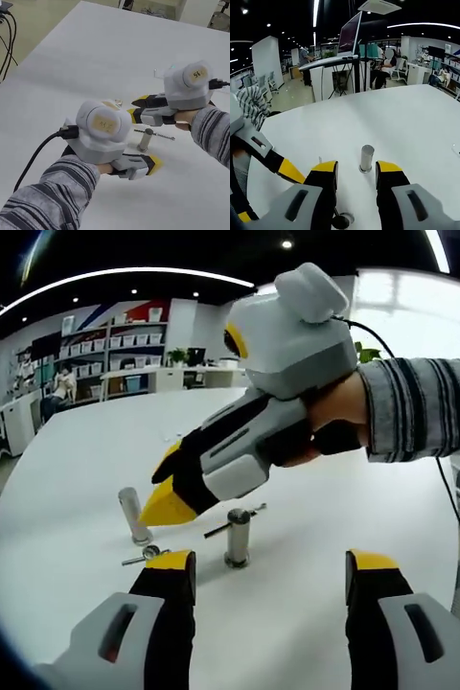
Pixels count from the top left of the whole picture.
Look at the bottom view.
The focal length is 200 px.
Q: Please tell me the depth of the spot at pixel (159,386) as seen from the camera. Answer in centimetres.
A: 246.6
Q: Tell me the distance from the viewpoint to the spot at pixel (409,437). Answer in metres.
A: 0.095
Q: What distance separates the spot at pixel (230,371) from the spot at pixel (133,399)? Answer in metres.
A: 2.378
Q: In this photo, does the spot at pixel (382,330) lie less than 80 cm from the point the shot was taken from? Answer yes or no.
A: No.
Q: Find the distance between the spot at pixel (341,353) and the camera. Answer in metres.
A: 0.095
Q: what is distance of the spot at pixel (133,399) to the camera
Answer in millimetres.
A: 834
